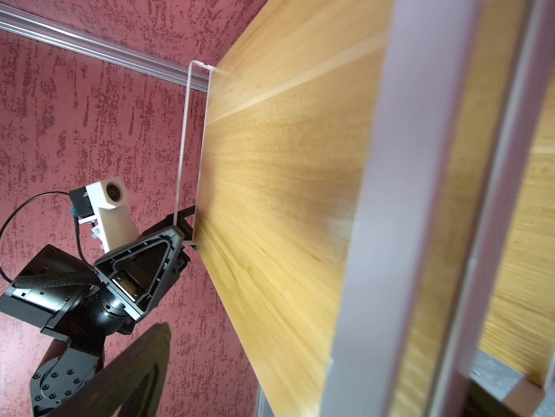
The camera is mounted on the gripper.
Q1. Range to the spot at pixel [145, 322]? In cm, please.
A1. Around 63.2 cm.

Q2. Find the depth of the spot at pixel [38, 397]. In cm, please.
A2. It's roughly 26.0 cm from the lens.

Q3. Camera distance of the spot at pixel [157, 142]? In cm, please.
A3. Looks like 59.5 cm.

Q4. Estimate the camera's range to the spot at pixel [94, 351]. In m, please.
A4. Somewhere near 0.275 m.

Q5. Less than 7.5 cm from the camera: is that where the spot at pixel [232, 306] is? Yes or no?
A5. No.

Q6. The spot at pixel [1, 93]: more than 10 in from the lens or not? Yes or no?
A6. Yes.

